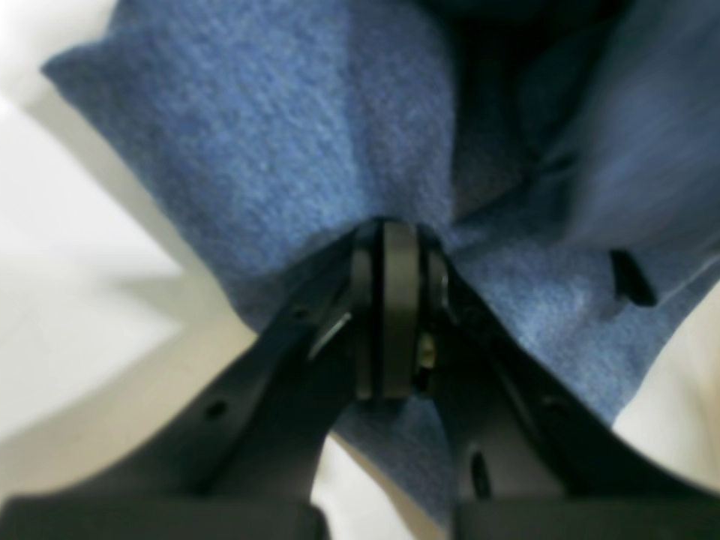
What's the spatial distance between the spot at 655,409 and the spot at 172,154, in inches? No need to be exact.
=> 8 inches
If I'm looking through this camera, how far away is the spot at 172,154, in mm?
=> 97 millimeters
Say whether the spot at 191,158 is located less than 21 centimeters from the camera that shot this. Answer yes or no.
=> yes
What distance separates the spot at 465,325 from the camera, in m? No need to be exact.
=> 0.08 meters
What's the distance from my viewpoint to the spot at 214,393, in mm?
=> 66 millimeters
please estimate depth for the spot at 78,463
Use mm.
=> 106 millimeters
